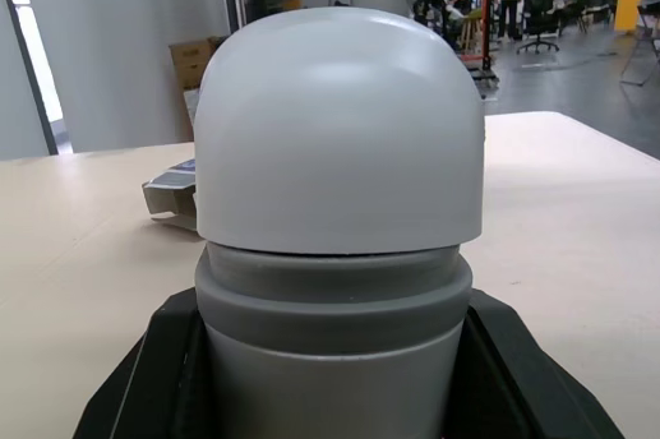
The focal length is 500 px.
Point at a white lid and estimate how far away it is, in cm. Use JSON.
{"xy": [341, 121], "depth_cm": 6.2}
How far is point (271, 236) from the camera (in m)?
0.063
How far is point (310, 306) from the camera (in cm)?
6.4
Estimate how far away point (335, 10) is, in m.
0.070
